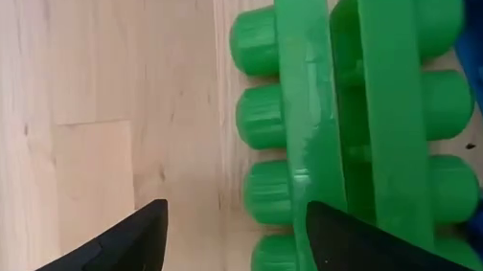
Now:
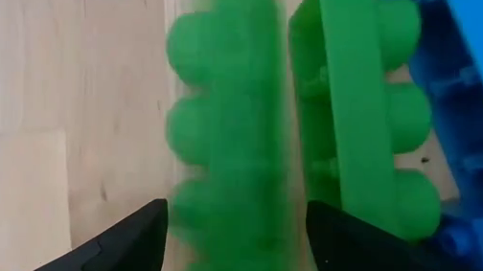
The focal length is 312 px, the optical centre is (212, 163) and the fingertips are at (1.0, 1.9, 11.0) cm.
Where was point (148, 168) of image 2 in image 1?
[200, 152]
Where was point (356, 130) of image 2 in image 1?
[387, 121]
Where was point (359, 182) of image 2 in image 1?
[390, 169]
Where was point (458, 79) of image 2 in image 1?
out of view
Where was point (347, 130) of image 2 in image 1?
[379, 121]
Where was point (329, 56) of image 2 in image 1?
[364, 50]
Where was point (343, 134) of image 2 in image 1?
[375, 125]
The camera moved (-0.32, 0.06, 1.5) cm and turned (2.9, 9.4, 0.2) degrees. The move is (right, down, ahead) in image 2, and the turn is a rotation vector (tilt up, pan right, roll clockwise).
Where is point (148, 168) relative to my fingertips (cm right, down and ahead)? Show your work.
Same point in image 1: (200, 152)
Lens distortion: small
With the camera's turn undone = (200, 152) rotated by (-2.9, -9.4, -0.2) degrees = (148, 168)
Disparity in x = 148 − 148 = 0 px, too small to triangulate
Depth by eye ≈ 12.9 cm
Right of the camera = (x − centre x) × depth / focal length = (148 − 212) × 12.9 / 312 = -2.6 cm
Down from the camera = (y − centre y) × depth / focal length = (168 − 163) × 12.9 / 312 = 0.2 cm
Offset = (right, down, depth) − fingertips = (-2.6, 0.2, 12.9) − (1.0, 1.9, 11.0) = (-3.6, -1.7, 1.9) cm
Between the fingers? no
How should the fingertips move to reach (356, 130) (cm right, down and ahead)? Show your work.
Same point in image 1: (387, 121)
Lens distortion: small
With the camera's turn undone = (387, 121) rotated by (-2.9, -9.4, -0.2) degrees = (324, 139)
Disparity in x = 324 − 356 = -32 px
Pixels from centre = 324 − 212 = 112 px
Depth = (focal length × move right − pixels from centre × move ahead) / disparity = (312 × (-0.32) − 112 × 1.5) / (-32) = (-99.84 − 168) / (-32) = -267.84 / (-32) = 8.4 cm
Right of the camera = (x − centre x) × depth / focal length = (356 − 212) × 8.4 / 312 = 3.9 cm
Down from the camera = (y − centre y) × depth / focal length = (130 − 163) × 8.4 / 312 = -0.9 cm
Offset = (right, down, depth) − fingertips = (3.9, -0.9, 8.4) − (1.0, 1.9, 11.0) = (2.9, -2.8, -2.6) cm
Between the fingers? no
